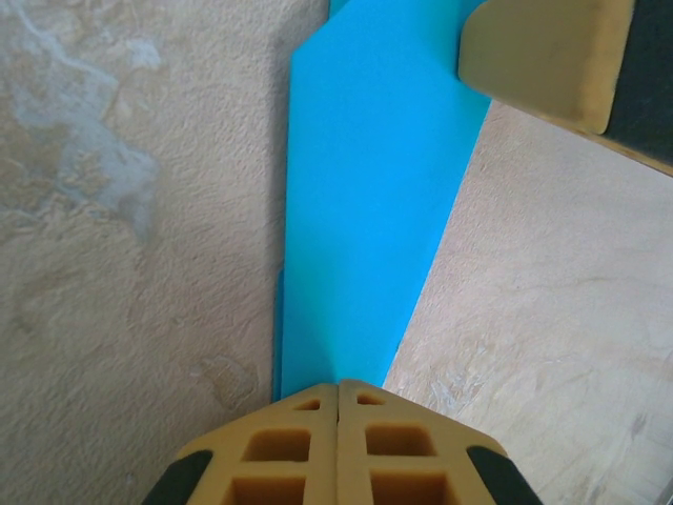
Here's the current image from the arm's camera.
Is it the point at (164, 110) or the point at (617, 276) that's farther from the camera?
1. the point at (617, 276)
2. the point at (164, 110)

1

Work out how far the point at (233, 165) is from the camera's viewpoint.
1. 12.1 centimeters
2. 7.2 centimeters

2

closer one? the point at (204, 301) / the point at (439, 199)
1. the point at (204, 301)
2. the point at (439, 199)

1

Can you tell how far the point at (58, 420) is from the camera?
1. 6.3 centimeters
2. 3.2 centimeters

1

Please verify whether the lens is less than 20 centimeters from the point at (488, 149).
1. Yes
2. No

1

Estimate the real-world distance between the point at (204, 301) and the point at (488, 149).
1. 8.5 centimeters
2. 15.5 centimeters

1

